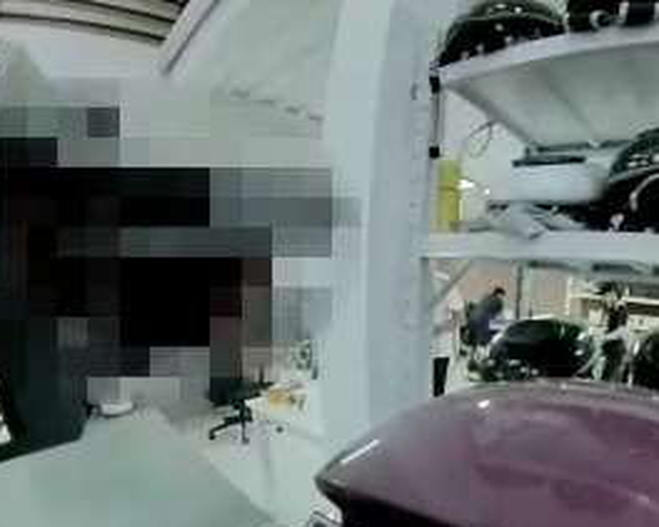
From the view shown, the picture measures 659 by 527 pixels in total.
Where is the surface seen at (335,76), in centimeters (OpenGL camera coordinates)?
(-1.0, 50.0, -107.4)

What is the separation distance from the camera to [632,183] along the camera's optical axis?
53.6 cm

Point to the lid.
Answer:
[585,468]

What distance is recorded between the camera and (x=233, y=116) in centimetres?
338.1

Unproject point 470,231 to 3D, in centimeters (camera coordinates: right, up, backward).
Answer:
(31.0, 8.6, -84.9)

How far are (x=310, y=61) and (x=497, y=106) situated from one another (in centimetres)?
209.6

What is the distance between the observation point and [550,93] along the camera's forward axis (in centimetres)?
84.6

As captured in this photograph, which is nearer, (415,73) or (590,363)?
(590,363)

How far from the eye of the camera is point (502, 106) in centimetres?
98.3

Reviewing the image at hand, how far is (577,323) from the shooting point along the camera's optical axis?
0.893m

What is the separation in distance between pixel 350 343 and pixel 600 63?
845 mm

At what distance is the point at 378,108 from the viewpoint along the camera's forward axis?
92.3 cm

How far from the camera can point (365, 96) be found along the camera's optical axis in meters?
0.959

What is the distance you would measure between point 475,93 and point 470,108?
181mm

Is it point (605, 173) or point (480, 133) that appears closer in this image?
point (605, 173)

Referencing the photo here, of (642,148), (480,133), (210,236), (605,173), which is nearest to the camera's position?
(210,236)

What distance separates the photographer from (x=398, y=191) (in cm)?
94.4

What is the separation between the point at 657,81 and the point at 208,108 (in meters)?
3.209
